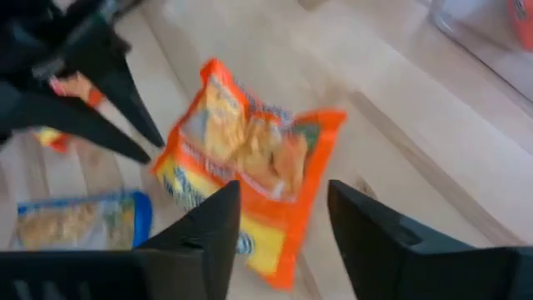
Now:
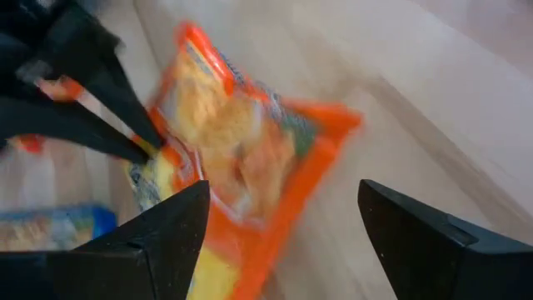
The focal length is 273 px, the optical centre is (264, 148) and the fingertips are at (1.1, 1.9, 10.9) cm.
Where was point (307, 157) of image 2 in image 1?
[316, 147]
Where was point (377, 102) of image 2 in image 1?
[354, 106]
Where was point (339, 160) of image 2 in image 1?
[335, 147]
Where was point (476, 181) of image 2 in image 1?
[425, 163]
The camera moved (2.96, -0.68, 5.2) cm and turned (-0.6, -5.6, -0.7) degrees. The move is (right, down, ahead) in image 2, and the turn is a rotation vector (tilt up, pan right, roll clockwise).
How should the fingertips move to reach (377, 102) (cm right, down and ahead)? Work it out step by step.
Same point in image 1: (354, 106)
Lens distortion: small, but the parallax is too slight for a reliable depth
Estimated depth ≈ 14.8 cm
Right of the camera = (x − centre x) × depth ÷ focal length = (377 − 264) × 14.8 ÷ 273 = 6.1 cm
Down from the camera = (y − centre y) × depth ÷ focal length = (102 − 148) × 14.8 ÷ 273 = -2.5 cm
Offset = (right, down, depth) − fingertips = (6.1, -2.5, 14.8) − (1.1, 1.9, 10.9) = (5.0, -4.4, 3.9) cm
Between the fingers? no
